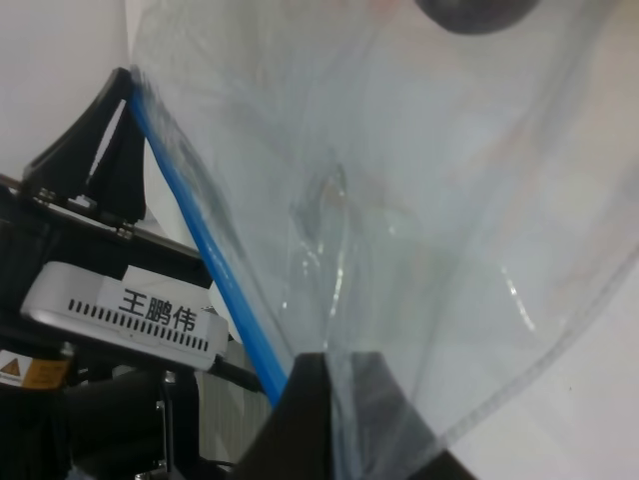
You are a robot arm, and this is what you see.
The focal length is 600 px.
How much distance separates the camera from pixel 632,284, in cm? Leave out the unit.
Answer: 19.2
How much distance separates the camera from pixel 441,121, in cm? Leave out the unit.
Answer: 25.6
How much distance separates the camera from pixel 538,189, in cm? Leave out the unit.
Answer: 22.1
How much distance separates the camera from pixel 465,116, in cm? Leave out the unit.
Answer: 24.4
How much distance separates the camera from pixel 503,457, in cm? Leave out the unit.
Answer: 24.5
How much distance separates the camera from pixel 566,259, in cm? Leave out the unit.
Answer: 21.5
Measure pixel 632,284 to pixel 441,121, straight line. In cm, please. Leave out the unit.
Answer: 10.2
